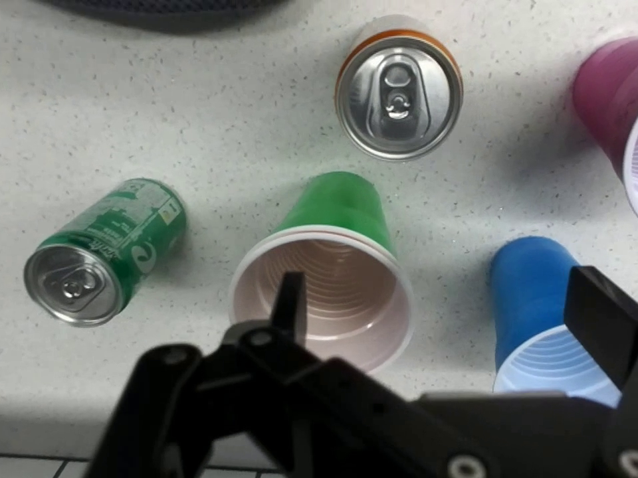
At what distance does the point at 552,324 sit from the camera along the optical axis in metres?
0.254

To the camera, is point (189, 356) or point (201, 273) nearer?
point (189, 356)

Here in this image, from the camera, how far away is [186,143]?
0.343 m

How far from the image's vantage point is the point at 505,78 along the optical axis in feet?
0.960

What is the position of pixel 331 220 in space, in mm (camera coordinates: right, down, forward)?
(6, -9, 233)

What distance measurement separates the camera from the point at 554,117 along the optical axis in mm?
299

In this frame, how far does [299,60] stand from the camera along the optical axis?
0.306 meters

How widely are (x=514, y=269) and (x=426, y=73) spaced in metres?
0.169

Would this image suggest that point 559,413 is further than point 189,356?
No

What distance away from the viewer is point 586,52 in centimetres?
27.9

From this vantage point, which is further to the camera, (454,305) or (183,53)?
(454,305)

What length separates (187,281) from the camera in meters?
0.401

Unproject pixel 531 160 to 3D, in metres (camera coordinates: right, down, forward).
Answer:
(0.140, -0.051, 0.314)

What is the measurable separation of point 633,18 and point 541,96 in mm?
61

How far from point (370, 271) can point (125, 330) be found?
25.8 cm

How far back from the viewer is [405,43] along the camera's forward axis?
19.8 cm

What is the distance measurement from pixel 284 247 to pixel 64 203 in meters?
0.210

